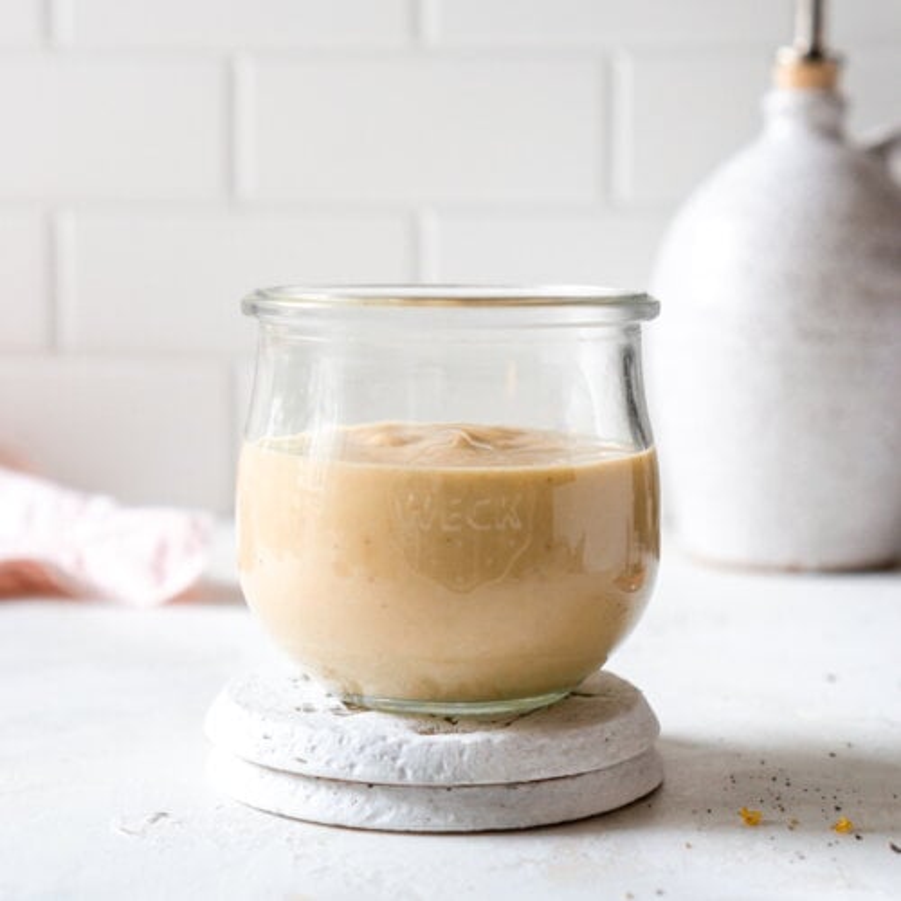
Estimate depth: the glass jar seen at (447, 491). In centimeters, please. It's 49 centimeters away.
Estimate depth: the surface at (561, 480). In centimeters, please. It's 50 centimeters away.
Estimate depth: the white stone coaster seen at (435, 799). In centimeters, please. It's 50 centimeters away.
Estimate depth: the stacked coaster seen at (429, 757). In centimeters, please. It's 50 centimeters away.
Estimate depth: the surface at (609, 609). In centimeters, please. It's 51 centimeters away.
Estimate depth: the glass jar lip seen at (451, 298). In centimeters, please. It's 50 centimeters away.
